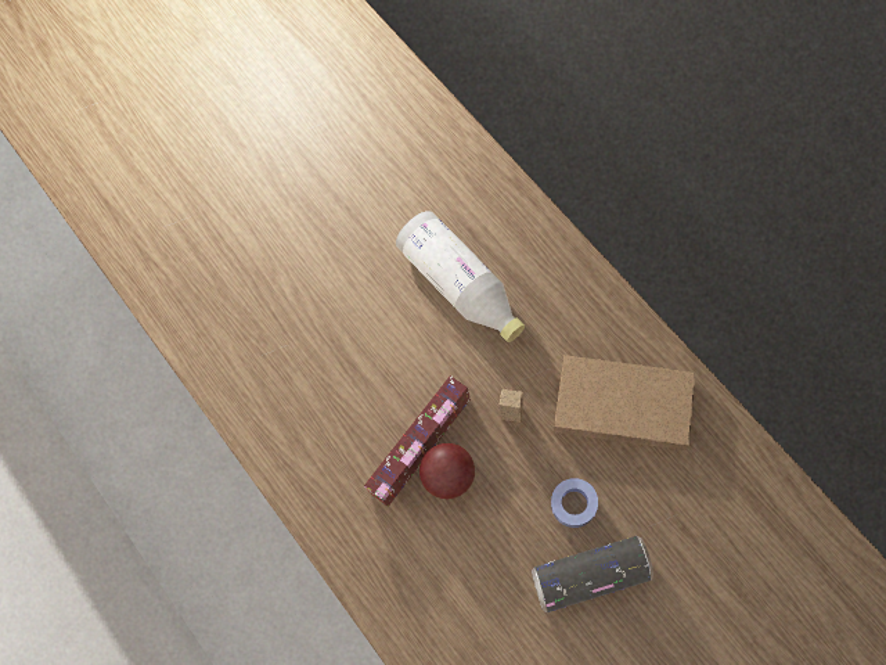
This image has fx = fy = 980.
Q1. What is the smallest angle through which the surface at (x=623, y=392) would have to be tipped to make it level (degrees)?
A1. 0 degrees

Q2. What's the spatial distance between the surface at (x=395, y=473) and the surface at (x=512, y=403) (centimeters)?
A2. 16.1cm

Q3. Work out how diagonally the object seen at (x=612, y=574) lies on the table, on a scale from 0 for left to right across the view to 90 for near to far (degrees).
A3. 15 degrees

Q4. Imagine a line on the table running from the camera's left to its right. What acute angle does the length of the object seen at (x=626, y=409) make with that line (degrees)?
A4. 10 degrees

